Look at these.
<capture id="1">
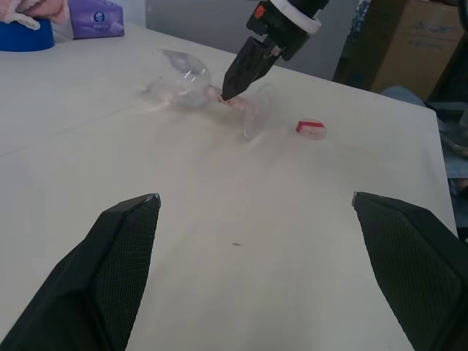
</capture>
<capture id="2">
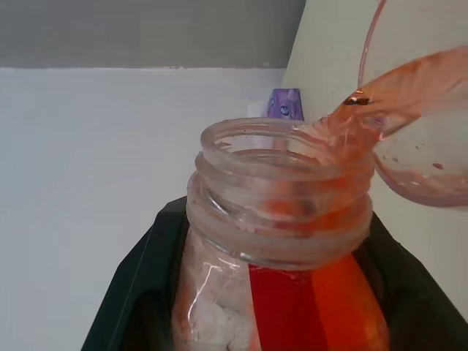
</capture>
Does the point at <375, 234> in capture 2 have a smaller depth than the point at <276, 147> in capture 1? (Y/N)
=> Y.
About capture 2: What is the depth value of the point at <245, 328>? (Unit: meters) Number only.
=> 0.062
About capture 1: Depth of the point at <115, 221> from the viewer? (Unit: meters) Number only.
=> 0.073
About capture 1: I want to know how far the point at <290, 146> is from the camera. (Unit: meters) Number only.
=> 0.360
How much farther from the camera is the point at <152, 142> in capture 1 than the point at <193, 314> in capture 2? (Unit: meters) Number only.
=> 0.257
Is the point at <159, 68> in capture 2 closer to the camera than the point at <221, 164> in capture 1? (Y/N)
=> N.
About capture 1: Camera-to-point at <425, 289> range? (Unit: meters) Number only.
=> 0.065
